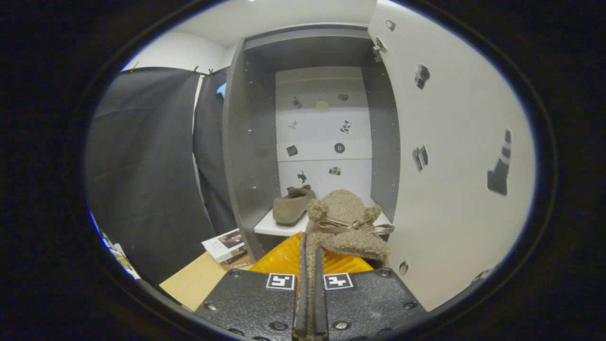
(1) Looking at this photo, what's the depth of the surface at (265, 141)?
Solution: ~460 mm.
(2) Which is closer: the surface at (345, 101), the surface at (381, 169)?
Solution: The surface at (381, 169).
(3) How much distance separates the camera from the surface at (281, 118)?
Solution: ~522 mm.
